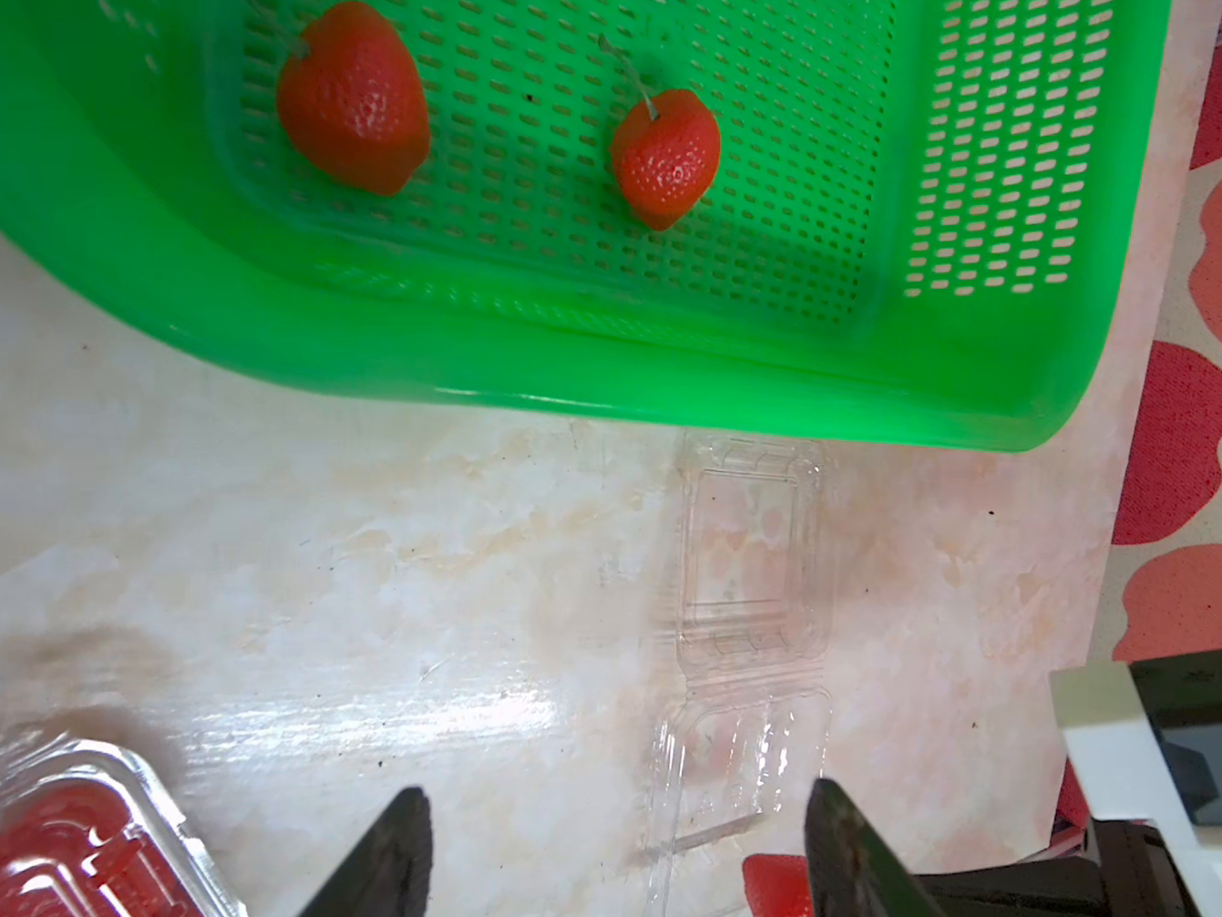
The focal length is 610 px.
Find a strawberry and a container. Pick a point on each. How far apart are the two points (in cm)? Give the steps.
Strawberry: pixel (350, 98), depth ~ 15.9 cm
Container: pixel (28, 900), depth ~ 14.5 cm
Difference in the image plane ~ 19.8 cm
Depth difference = 15.9 - 14.5 = 1.4 cm
Straight-line distance = sqrt(difference in the image plane**2 + depth difference**2) = sqrt(19.8**2 + 1.4**2) = 19.8 cm
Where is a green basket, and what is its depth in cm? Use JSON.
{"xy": [878, 292], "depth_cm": 32.0}
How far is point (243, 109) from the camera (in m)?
0.171
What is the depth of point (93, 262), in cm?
9.2
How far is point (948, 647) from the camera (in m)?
0.418
